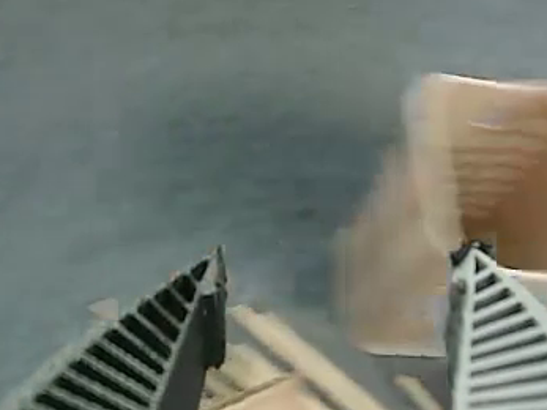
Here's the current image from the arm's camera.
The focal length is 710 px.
Checking: how far is the point at 305,199 from the point at 346,174 (mm)? Leave out the unit. Answer: 30
depth of the point at 346,174
I need it in mm. Leave out the unit. Answer: 419
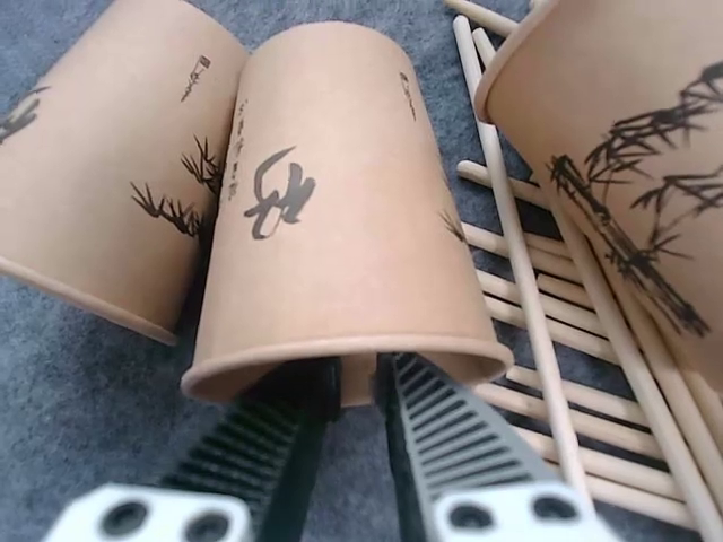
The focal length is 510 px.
Checking: how far is the point at 115,61 from the point at 331,383 (mm)? Leave out the unit. Answer: 97
depth of the point at 331,383
I need it in mm. Leave out the unit. Answer: 111
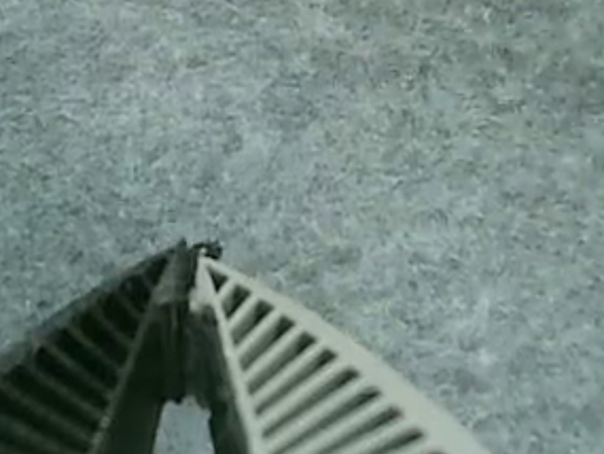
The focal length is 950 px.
Checking: how far is the point at 357,113 from the point at 113,317 (mm)? Leave out the unit. Answer: 92
depth of the point at 393,429
I need it in mm. Leave out the unit. Answer: 97
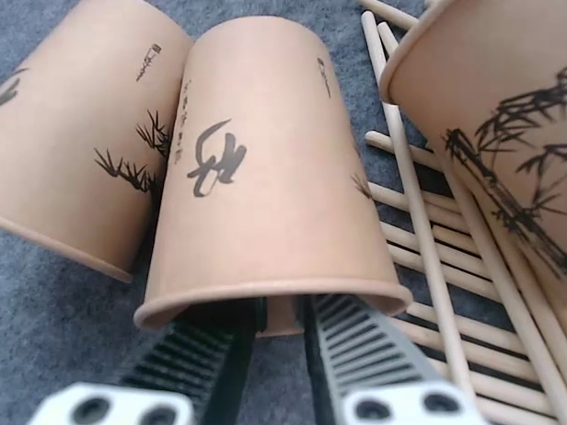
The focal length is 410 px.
Checking: how far is the point at 368,46 from the point at 554,304 (mm)? Leave out the unit. Answer: 116
depth of the point at 396,55
I need it in mm. Leave out the unit. Answer: 109
